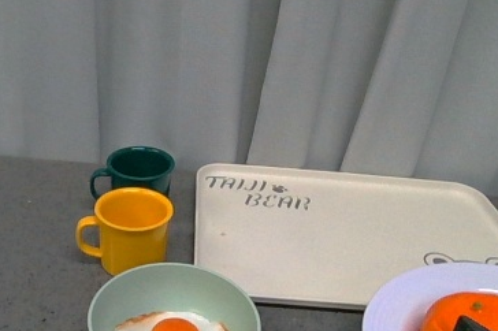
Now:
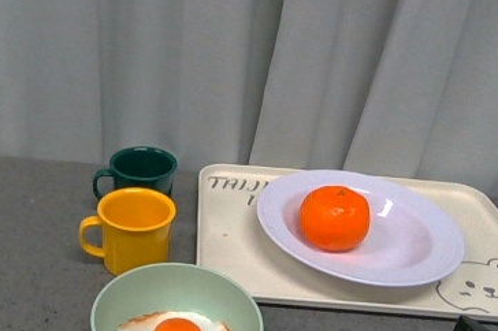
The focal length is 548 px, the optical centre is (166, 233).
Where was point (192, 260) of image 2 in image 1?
[189, 260]
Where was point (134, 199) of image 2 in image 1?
[132, 198]
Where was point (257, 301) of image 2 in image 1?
[255, 301]
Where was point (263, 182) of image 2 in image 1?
[261, 182]
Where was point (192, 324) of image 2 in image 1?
[189, 324]
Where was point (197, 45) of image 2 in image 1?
[194, 45]
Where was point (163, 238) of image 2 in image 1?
[160, 238]
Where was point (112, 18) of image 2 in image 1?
[109, 17]
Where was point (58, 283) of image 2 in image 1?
[55, 283]
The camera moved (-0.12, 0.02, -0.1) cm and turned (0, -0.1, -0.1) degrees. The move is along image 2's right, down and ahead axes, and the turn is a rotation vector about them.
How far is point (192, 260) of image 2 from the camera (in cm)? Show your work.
Match in image 1: (189, 260)
Lens distortion: small
With the camera's turn undone = (189, 260) rotated by (0, 0.1, 0.1) degrees = (190, 260)
Parallax in x = 190 - 192 = -2 px, too small to triangulate
Estimated depth: about 58.9 cm
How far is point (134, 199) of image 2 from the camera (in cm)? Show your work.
Match in image 1: (132, 198)
Lens distortion: small
With the camera's turn undone = (132, 198) rotated by (0, 0.1, 0.1) degrees = (133, 198)
Parallax in x = 133 - 134 = -1 px, too small to triangulate
Estimated depth: about 56.4 cm
